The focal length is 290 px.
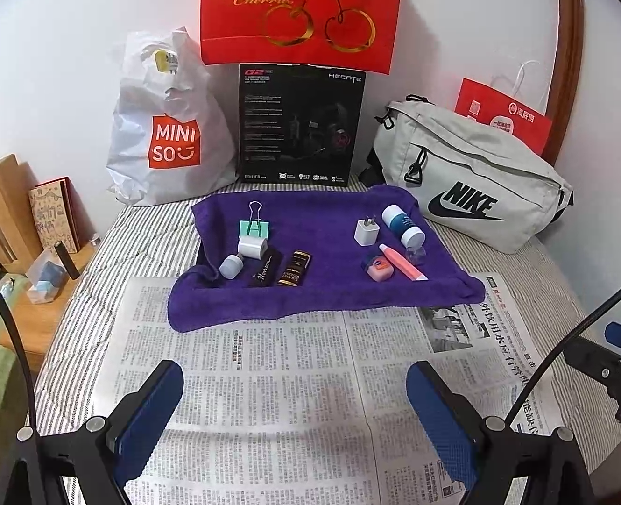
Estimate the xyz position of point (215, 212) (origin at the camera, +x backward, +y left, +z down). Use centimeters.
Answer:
(-40.3, 13.8, -6.0)

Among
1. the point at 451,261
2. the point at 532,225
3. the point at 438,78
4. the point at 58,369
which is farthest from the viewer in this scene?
the point at 438,78

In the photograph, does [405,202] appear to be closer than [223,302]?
No

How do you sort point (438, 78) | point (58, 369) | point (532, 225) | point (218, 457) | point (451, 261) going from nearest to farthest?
point (218, 457), point (58, 369), point (451, 261), point (532, 225), point (438, 78)

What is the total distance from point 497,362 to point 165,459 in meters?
0.375

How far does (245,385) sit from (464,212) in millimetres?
438

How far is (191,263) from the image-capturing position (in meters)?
0.365

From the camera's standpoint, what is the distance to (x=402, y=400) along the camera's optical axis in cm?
24.3

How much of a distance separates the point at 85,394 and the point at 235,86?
0.527 metres

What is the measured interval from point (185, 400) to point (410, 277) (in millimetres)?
308

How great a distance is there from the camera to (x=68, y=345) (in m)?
0.239

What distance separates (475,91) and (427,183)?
10.40 inches

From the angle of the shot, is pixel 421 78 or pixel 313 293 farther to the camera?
pixel 421 78

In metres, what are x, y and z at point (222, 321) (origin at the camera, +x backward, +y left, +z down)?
(-0.295, 0.096, 0.074)

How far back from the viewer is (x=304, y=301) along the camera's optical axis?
0.305 m

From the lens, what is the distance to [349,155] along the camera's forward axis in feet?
1.697

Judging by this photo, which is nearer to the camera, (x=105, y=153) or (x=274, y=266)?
(x=274, y=266)

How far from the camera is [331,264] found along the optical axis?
1.237 ft

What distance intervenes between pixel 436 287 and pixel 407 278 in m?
0.053

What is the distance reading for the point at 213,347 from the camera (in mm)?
273

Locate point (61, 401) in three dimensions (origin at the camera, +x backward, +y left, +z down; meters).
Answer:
(-0.186, 0.265, 0.149)

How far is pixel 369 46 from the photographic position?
37.7 centimetres

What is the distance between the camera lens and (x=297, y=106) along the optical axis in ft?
1.464
